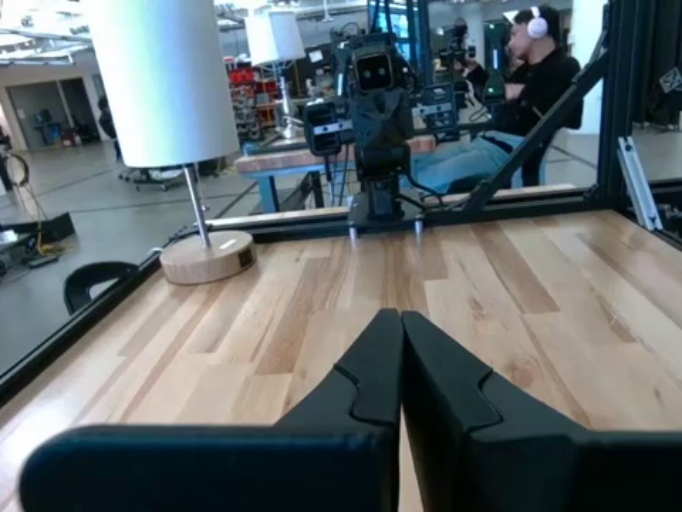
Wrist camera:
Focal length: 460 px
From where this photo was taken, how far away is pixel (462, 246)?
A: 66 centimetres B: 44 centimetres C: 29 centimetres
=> A
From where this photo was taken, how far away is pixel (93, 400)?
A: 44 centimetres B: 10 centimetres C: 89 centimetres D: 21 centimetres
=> A
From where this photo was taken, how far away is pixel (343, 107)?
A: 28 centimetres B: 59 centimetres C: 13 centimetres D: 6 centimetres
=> B
